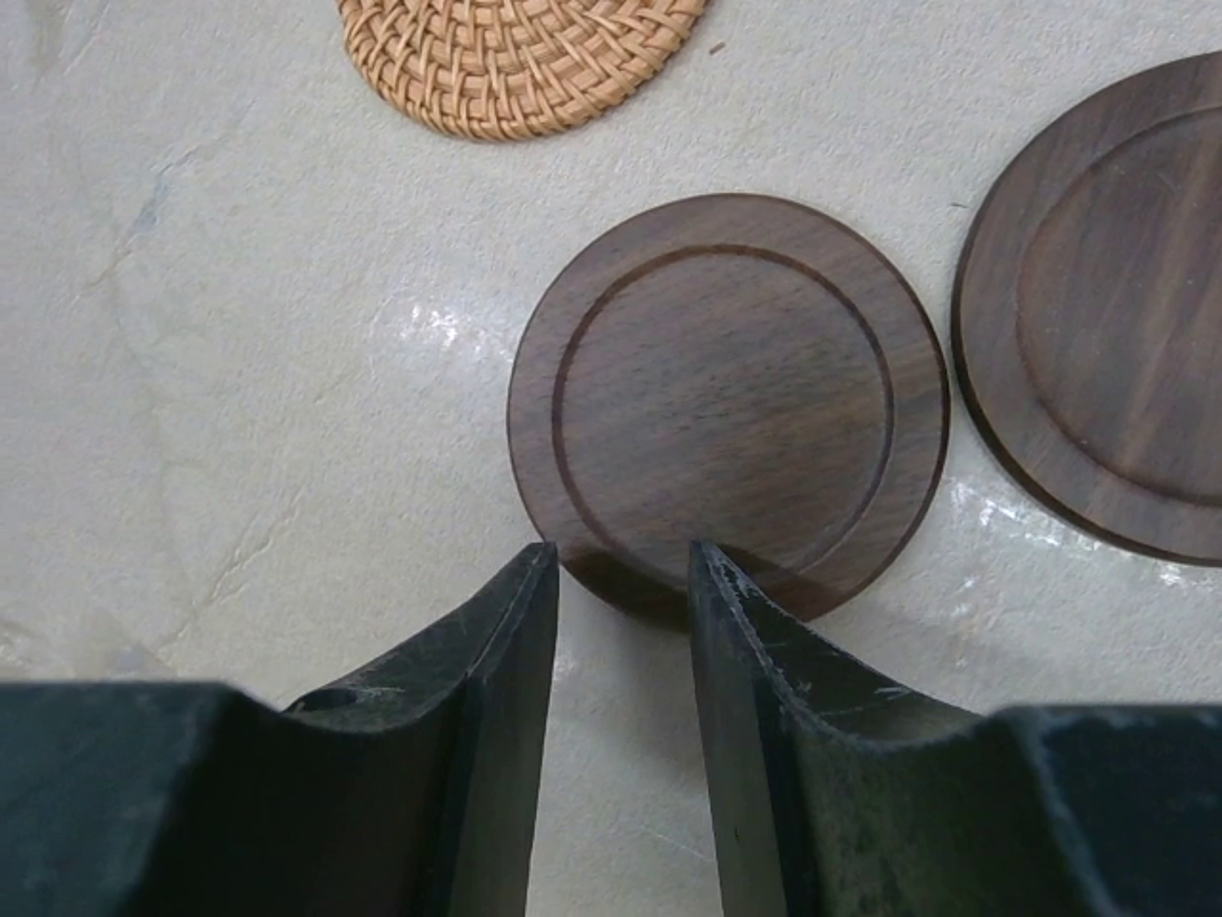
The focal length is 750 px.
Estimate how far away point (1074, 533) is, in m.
0.141
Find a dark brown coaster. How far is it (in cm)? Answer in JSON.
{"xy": [1089, 297], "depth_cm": 13.6}
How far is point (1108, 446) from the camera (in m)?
0.135
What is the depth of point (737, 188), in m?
0.157
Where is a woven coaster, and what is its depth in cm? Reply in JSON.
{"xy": [472, 67], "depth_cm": 16.9}
